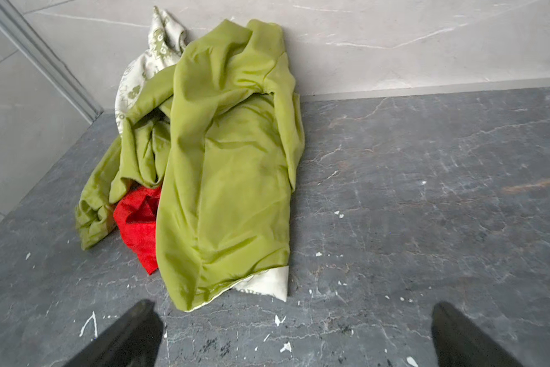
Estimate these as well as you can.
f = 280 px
What's the sideways correction so the jaws line up with the large olive-green cloth at pixel [224, 163]? Reply in plain English.
=> The lateral offset of the large olive-green cloth at pixel [224, 163] from the gripper fingertips is 7.9cm left.
can u tell if the red cloth at pixel [138, 223] is left or right of gripper
Reply in plain English.
=> To line up with the red cloth at pixel [138, 223], the gripper must shift left.
Robot self-check: advance 30cm in gripper direction; still short of the large olive-green cloth at pixel [224, 163]? Yes or no?
=> No
How much further along its pointing direction must the tool tip go to reach the level of the red cloth at pixel [138, 223]? Reply in plain English.
=> For the fingertips to be even with the red cloth at pixel [138, 223], the arm must advance 20.8cm.
